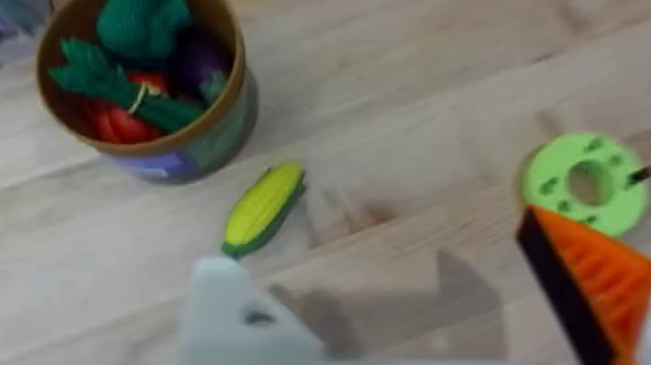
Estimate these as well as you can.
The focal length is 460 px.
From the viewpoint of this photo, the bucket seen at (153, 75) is 0.346m away.
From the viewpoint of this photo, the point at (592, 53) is 0.415m away.
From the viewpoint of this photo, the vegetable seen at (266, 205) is 0.346m away.
